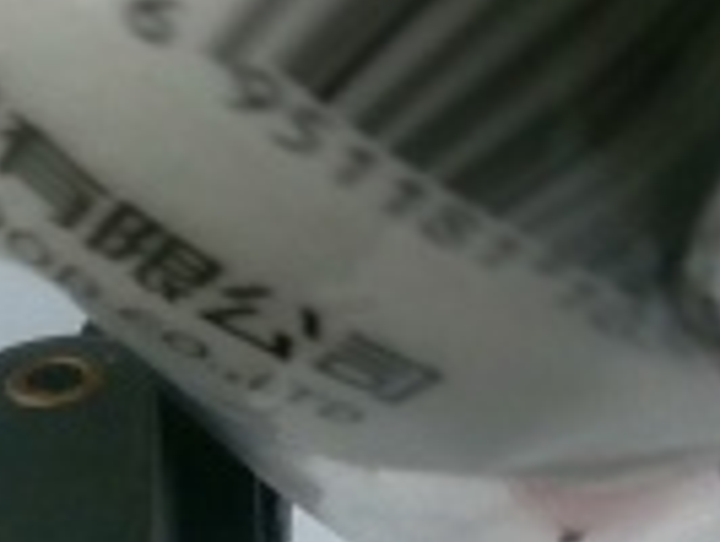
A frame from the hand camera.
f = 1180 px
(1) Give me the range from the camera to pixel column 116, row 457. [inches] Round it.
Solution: 3 inches
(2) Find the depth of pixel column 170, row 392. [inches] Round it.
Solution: 3 inches
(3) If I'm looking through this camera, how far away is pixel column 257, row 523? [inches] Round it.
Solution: 3 inches
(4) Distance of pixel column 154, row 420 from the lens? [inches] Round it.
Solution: 3 inches
